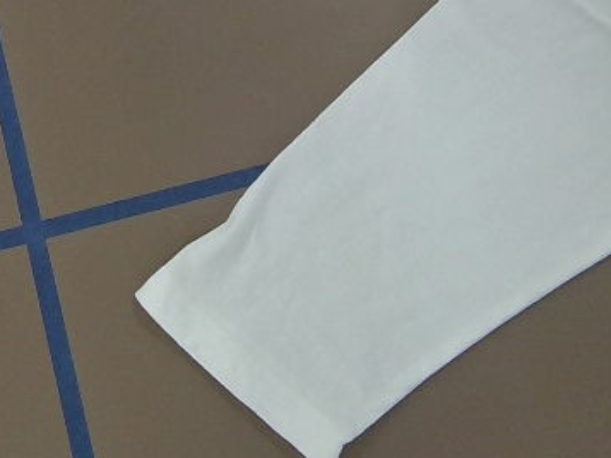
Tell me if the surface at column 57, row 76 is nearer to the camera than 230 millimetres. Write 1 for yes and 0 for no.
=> 0
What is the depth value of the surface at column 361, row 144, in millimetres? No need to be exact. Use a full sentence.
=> In camera coordinates, the surface at column 361, row 144 has a depth of 433 millimetres.
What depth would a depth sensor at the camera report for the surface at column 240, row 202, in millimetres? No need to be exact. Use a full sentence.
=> From where the picture was taken, the surface at column 240, row 202 is about 417 millimetres away.
